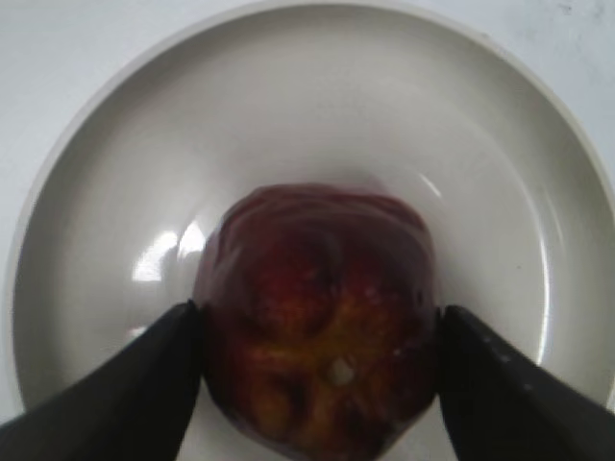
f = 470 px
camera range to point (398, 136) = 6.4in
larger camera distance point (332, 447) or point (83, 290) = point (83, 290)
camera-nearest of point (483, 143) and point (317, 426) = point (317, 426)
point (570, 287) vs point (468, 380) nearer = point (468, 380)
